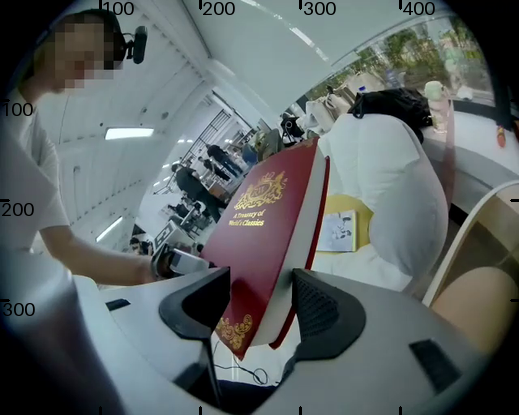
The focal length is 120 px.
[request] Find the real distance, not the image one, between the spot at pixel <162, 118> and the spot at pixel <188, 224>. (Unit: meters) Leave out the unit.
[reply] 3.29
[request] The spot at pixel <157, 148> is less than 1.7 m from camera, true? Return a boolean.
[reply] false
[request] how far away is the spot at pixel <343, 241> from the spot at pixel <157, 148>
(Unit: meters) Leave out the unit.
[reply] 4.42
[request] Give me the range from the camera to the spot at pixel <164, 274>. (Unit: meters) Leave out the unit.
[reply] 0.15
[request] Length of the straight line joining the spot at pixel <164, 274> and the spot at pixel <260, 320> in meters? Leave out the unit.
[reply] 0.18
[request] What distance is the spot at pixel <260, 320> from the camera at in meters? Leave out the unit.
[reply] 0.07
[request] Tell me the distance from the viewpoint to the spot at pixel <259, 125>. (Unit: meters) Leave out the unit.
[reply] 2.64
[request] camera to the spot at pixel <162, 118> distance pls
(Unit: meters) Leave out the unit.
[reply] 1.69
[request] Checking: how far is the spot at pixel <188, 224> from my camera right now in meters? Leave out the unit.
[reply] 3.94
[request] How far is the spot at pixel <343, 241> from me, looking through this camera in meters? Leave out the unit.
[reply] 0.46
